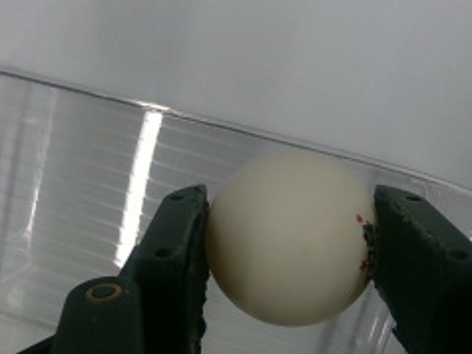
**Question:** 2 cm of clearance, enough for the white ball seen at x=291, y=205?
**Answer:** no

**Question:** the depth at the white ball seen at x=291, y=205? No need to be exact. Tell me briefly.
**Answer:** Close to 8 cm.

